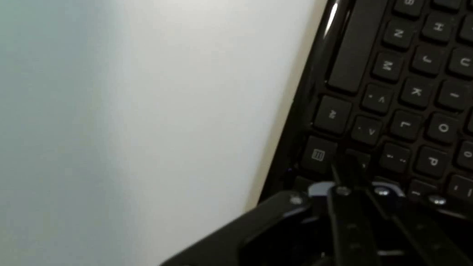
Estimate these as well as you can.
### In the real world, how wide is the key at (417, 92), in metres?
My estimate is 0.015 m.

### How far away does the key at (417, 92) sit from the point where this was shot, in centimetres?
Around 18.2 cm.

